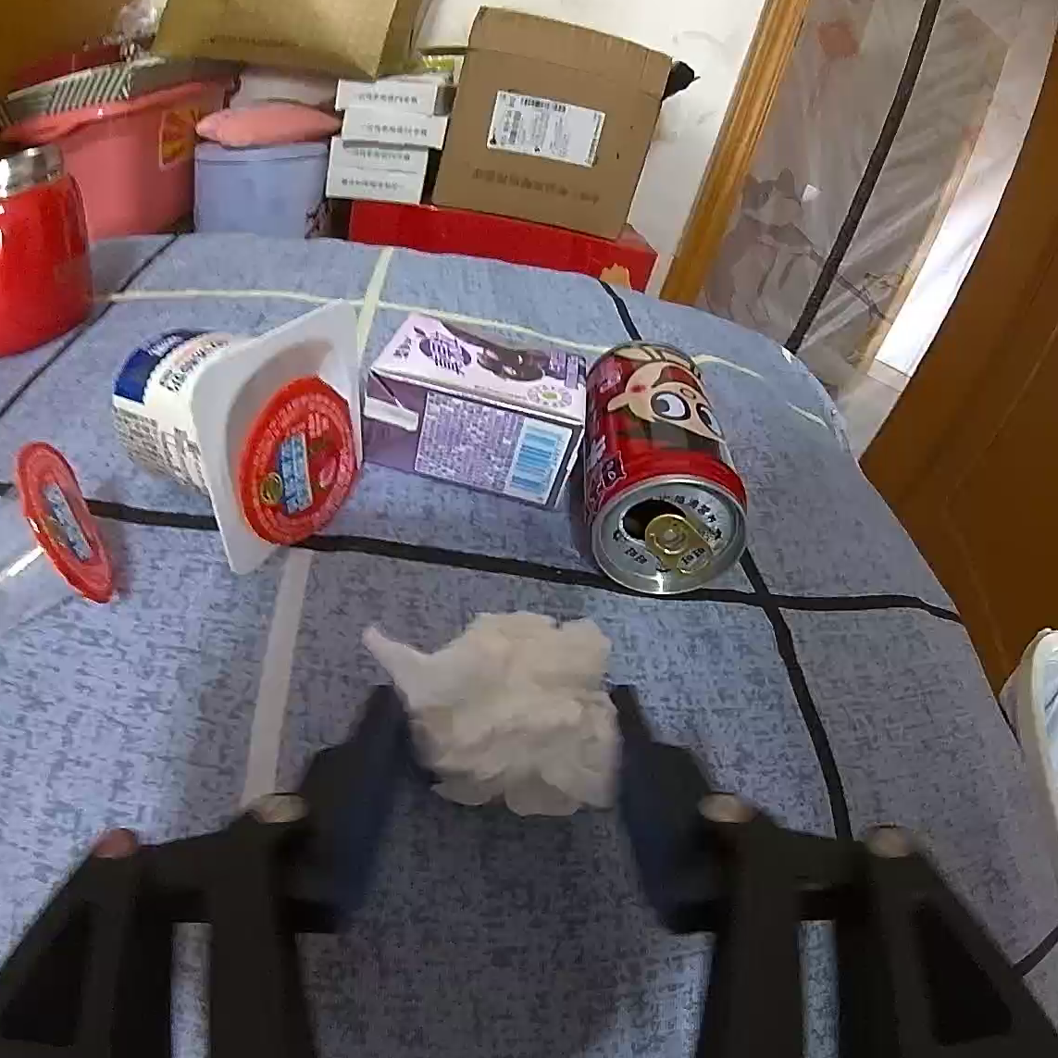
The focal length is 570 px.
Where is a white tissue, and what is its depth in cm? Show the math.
Pixel: (509, 707)
Edges: (411, 724), (613, 706)
Size in pixels = √((613 - 411)² + (724 - 706)²) = 203 px
Physical size ≈ 4.0 cm
Depth = focal length · physical size / size in pixels = 570 · 4.0 / 203 = 11.2 cm
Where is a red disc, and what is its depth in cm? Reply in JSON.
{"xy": [298, 461], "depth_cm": 14.7}
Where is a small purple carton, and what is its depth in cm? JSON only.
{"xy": [463, 406], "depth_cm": 17.1}
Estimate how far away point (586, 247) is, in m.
0.638
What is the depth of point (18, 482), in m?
0.097
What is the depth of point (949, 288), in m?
0.987
